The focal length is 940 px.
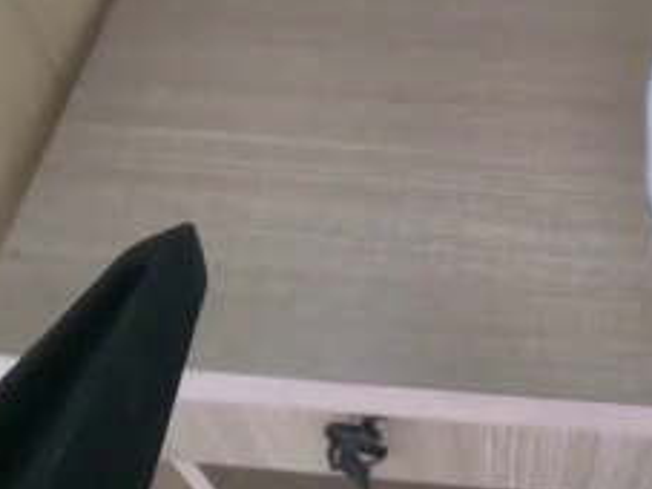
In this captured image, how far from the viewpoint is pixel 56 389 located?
10.1cm

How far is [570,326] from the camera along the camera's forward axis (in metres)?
0.389

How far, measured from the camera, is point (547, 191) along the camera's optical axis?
1.420 ft

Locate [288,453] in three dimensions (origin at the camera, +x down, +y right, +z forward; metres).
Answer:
(0.105, -0.018, 0.484)

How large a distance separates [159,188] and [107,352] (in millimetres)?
365

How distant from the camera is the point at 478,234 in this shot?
42.3 centimetres

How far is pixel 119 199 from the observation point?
1.513 feet

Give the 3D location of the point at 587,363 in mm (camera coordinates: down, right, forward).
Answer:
(49, 106, 378)

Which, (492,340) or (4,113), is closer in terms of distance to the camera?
(492,340)

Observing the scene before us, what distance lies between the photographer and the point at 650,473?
0.451 m

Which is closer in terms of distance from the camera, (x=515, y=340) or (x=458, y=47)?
(x=515, y=340)

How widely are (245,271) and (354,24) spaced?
6.33 inches

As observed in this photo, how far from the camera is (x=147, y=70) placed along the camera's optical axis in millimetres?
509

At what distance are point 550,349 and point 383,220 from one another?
98 millimetres

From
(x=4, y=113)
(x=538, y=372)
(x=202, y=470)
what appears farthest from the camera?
(x=202, y=470)

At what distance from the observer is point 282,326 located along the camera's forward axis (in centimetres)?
40.9

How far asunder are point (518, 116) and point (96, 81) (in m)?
0.211

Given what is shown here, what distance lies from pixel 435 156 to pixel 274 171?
7.5cm

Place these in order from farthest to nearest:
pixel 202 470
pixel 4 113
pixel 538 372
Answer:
1. pixel 202 470
2. pixel 4 113
3. pixel 538 372

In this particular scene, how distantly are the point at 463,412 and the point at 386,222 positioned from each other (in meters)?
0.095

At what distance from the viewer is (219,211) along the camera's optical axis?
1.475 ft

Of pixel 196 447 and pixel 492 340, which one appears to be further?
pixel 196 447

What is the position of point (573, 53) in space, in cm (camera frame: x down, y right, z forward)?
(-9.7, 12.6, 48.2)
